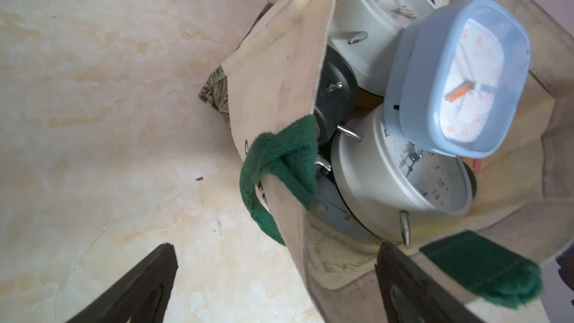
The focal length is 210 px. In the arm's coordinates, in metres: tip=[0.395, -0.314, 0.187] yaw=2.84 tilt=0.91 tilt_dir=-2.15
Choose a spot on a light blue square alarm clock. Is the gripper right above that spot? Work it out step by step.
Light blue square alarm clock: pixel (461, 66)
Going straight down, the gripper lands at: (222, 240)
Error right in the image ≈ 0.120 m
Error up in the image ≈ 0.103 m
Image right, in the arm's axes = (cos(yaw), sin(yaw)) = (cos(2.84), sin(2.84)) = (-0.955, 0.297)
Image up, in the arm's axes = (-sin(yaw), cos(yaw)) = (-0.297, -0.955)
Move = error right × image right + error up × image up = 0.120 × (-0.955, 0.297) + 0.103 × (-0.297, -0.955) = (-0.145, -0.063) m
New position = tip + move = (0.395, -0.314) + (-0.145, -0.063) = (0.250, -0.377) m
Distance to move = √((-0.145)² + (-0.063)²) = 0.158 m
Lined up (within 0.02 m)? 0.158 ≥ 0.02, so no
